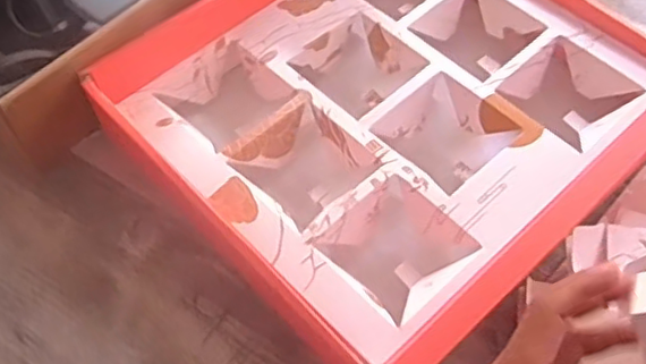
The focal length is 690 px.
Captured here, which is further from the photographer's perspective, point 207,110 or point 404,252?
point 207,110

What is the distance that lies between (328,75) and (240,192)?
154 mm

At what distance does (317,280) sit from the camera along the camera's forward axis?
19.02 inches

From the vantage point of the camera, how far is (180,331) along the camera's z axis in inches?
19.89

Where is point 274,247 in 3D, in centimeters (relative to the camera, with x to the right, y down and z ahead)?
(-3.4, 4.8, 49.9)

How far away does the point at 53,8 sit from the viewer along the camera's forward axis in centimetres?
62.7

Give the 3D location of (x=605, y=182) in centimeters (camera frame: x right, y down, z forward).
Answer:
(21.7, 0.0, 53.0)

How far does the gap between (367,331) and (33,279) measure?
26.2cm

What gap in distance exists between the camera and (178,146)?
549 millimetres

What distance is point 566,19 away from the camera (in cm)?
59.9

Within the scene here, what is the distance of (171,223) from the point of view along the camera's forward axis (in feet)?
1.83

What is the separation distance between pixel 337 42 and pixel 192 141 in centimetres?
16.2

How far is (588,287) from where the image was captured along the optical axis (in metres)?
0.35

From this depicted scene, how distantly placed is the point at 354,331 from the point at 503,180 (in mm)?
161

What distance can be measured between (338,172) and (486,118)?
0.421ft

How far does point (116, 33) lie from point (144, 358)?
26.0 centimetres

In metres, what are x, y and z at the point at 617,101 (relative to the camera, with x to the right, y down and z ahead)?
(0.245, -0.066, 0.577)

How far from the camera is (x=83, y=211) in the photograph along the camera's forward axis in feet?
1.85

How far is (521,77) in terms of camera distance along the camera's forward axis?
0.59 meters
